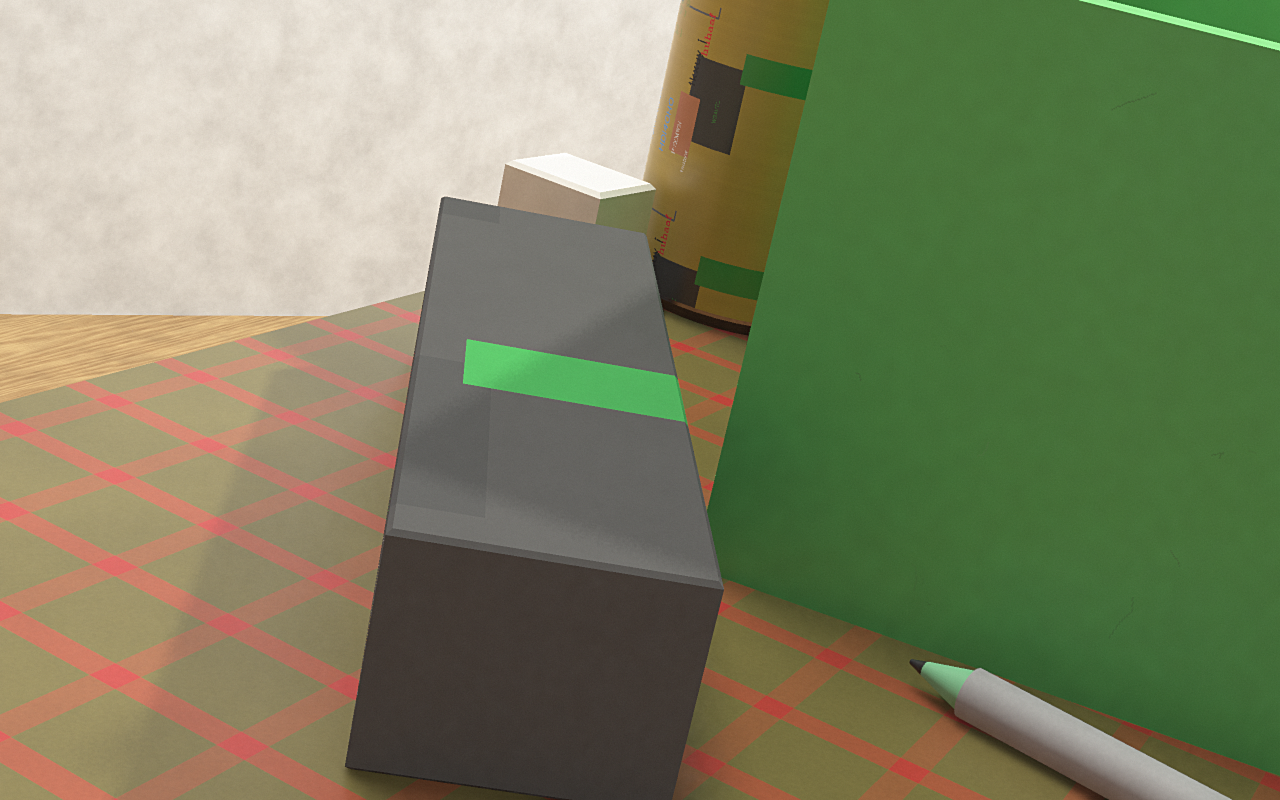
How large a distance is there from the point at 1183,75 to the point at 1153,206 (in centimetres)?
2.2

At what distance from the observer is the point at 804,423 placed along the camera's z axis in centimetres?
34.1

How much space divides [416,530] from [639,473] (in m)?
0.05

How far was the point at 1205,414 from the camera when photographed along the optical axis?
0.32 m

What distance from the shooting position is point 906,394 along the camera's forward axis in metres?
0.33

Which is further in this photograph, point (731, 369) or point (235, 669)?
point (731, 369)

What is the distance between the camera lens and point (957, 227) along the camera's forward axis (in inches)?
12.68

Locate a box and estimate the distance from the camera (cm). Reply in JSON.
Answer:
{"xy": [539, 525], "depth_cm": 26.6}

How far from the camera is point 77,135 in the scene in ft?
8.89

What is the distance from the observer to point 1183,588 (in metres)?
0.32

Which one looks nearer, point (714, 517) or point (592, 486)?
point (592, 486)

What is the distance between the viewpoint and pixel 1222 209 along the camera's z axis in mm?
306

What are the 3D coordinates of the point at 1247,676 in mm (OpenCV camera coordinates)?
(106, 48, 324)

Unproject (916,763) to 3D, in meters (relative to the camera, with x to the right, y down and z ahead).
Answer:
(0.045, 0.059, 0.305)

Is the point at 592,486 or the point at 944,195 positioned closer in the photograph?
the point at 592,486

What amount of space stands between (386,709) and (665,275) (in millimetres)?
253

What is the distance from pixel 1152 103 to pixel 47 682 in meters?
0.20

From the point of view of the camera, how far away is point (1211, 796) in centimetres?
29.5
